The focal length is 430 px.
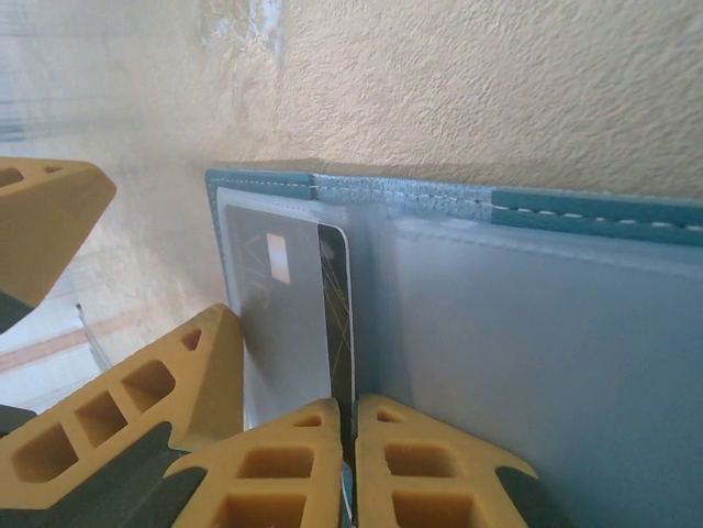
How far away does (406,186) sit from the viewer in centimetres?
7.4

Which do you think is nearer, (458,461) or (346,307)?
(458,461)

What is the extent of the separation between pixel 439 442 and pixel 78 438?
7.6cm

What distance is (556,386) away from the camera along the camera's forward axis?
0.205 feet

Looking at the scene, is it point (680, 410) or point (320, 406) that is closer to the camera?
point (680, 410)

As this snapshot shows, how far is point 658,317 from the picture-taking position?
0.050 metres

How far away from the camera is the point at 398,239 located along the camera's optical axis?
0.253 feet

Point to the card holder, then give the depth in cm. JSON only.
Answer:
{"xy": [549, 363], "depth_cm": 6.2}

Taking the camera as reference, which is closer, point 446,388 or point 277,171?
point 446,388

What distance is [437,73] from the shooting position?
0.065 metres

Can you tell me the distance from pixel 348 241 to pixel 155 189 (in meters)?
0.134

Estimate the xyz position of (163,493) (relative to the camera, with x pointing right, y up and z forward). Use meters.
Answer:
(-0.025, -0.031, 0.057)

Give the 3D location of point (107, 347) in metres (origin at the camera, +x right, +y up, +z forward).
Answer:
(-0.278, -0.098, 0.493)

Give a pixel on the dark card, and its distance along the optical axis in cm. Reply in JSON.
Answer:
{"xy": [335, 320], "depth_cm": 9.2}

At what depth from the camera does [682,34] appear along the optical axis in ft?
0.142

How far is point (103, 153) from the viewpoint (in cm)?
23.6

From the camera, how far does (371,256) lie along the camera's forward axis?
0.272ft

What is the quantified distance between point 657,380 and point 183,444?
87 mm

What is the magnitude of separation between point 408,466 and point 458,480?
1.4 centimetres
